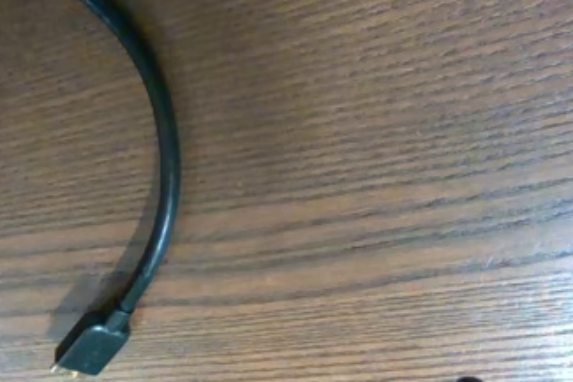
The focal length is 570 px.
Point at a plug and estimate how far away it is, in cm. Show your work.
Position in the image: (89, 347)
Edges: (74, 328), (109, 358)
Span in pixels = √((109 − 74)² + (358 − 328)²) = 46 px
Real span ≈ 1.5 cm
Depth = focal length × real span / span in pixels = 570 × 1.5 / 46 = 18.6 cm
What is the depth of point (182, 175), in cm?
16.2
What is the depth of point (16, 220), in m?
0.181
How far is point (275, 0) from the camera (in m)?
0.142
